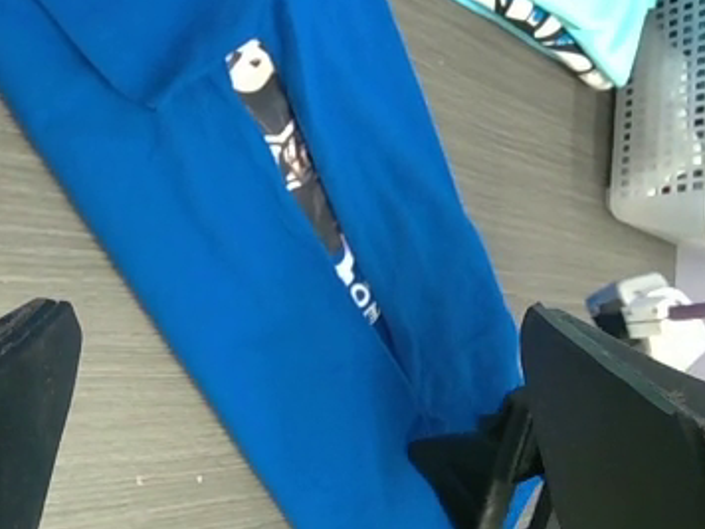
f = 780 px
How far is it from the surface at (494, 490) over to the blue shirt seen at (175, 2)?
(1) 29.0 cm
(2) 13.4 cm
(3) 2.8 cm
(4) 6.2 cm
(1) 29.0 cm
How far is it from the surface at (139, 391) over to the surface at (0, 68)?
(1) 10.6 cm
(2) 15.3 cm
(2) 15.3 cm
How far is it from the surface at (113, 373) over to the surface at (418, 137)?
(1) 24.5 cm
(2) 41.9 cm
(1) 24.5 cm
How far is it from the surface at (634, 486) over to the surface at (260, 258)?
(1) 15.0 cm
(2) 31.0 cm
(2) 31.0 cm
How far is the blue shirt seen at (175, 2) from where the picture was taken?
(1) 118.4 cm
(2) 35.5 cm
(3) 216.2 cm
(4) 64.8 cm
(2) 35.5 cm
Say whether the surface at (0, 68) is located less than 20 cm from the camera that shot this.
(1) No
(2) Yes
(1) No
From the camera, how far is the surface at (139, 391)?
(1) 22.1 cm
(2) 57.2 cm
(3) 35.5 cm
(4) 92.1 cm
(3) 35.5 cm
